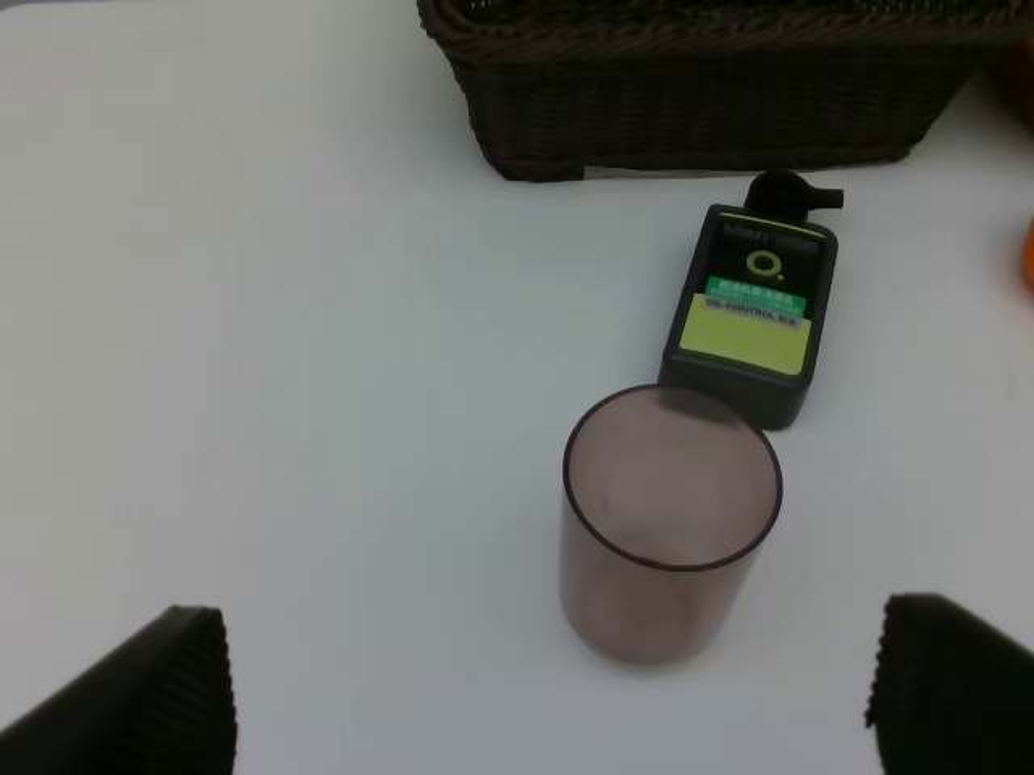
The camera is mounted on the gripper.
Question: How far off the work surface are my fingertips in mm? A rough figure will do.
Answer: 249 millimeters

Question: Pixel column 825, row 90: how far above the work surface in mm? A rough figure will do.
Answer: 61 millimeters

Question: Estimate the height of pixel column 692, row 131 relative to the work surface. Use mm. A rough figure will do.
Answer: 35 millimeters

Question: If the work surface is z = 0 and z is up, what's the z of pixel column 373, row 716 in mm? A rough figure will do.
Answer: 0 millimeters

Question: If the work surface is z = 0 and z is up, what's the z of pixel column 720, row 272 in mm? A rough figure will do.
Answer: 38 millimeters

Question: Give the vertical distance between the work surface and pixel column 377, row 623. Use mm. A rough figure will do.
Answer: 0 millimeters

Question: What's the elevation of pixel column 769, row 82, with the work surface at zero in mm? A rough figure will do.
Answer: 67 millimeters

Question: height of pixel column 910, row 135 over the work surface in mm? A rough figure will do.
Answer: 26 millimeters

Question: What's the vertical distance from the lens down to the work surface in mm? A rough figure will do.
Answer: 367 millimeters

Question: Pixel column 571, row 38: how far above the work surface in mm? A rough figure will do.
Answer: 99 millimeters

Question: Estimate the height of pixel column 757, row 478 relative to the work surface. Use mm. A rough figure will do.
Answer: 95 millimeters

